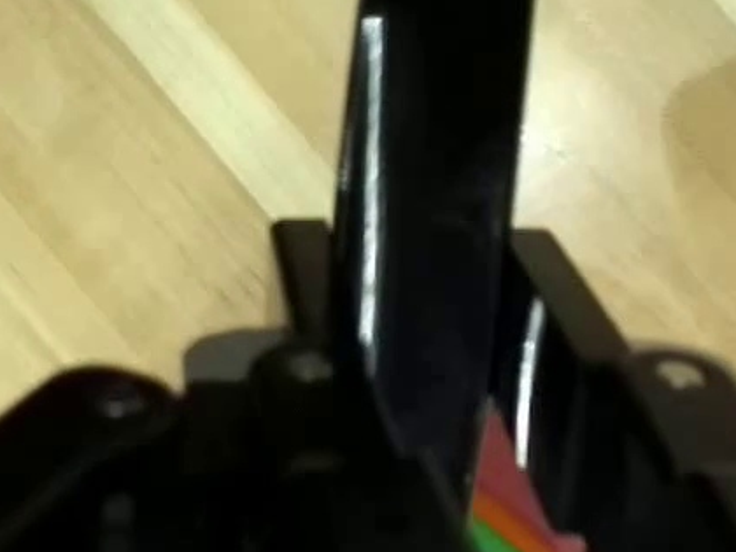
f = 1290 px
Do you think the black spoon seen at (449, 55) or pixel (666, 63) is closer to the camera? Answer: Pretty sure it's the black spoon seen at (449, 55).
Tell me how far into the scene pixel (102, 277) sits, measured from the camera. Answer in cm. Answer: Roughly 40.5 centimeters.
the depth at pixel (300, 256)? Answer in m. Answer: Approximately 0.153 meters.
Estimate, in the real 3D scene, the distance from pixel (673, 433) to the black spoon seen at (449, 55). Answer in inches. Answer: Somewhere around 2.0 inches.
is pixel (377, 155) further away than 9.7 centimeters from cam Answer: yes
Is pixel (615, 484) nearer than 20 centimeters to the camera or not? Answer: yes
